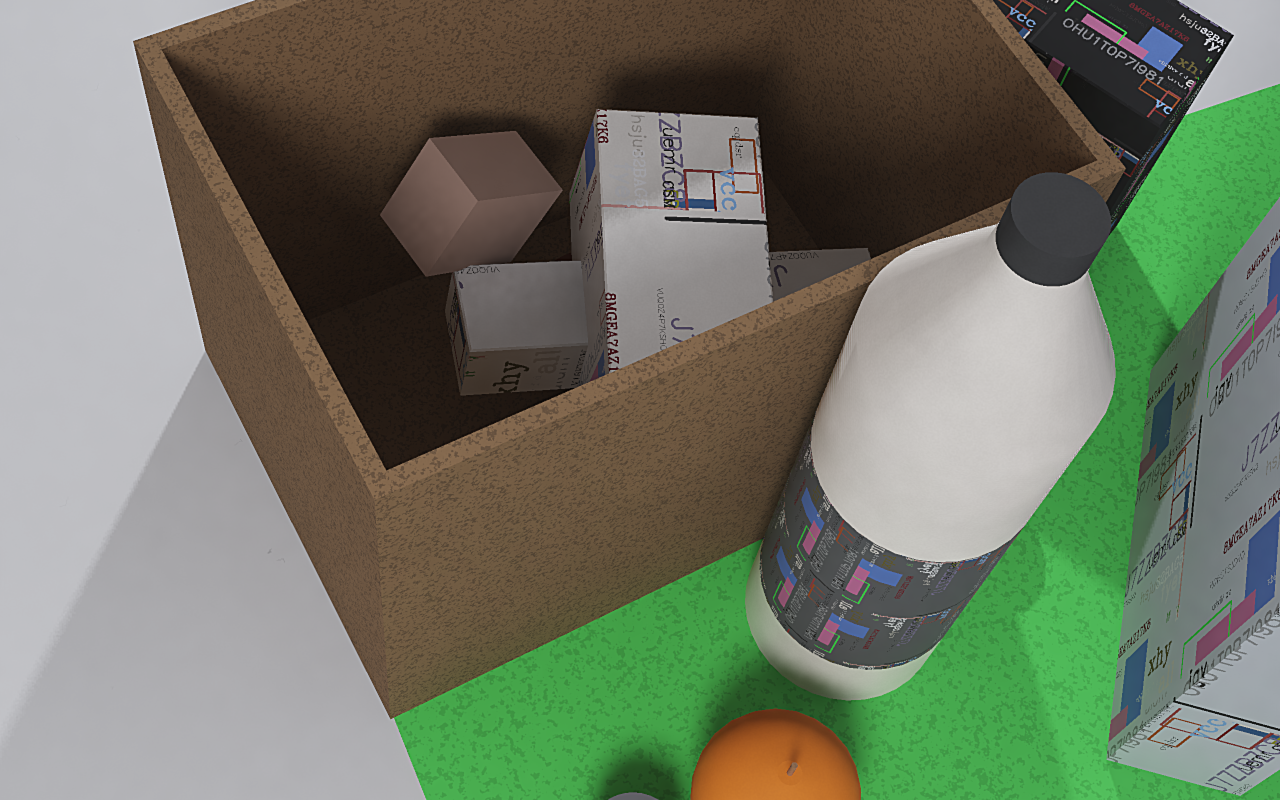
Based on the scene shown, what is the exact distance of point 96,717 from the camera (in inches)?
28.29

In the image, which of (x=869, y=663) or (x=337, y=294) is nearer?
(x=869, y=663)

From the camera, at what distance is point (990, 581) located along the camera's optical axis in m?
0.790

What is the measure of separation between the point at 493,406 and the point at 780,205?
0.187 meters

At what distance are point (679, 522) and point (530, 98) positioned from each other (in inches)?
7.81

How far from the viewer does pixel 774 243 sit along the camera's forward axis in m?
0.863

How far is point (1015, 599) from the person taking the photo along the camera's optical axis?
2.583 feet

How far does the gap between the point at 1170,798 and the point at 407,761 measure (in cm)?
33.0

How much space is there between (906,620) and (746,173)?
194mm

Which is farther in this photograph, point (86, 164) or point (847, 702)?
point (86, 164)

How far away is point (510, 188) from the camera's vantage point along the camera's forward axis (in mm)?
707

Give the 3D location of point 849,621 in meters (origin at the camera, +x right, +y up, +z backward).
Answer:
(0.083, -0.087, -0.682)

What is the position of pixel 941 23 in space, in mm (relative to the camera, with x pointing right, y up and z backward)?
(120, 150, -688)

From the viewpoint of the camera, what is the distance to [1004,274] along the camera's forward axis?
0.516 meters

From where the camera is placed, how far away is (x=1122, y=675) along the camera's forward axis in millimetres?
764

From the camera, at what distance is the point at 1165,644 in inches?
28.16
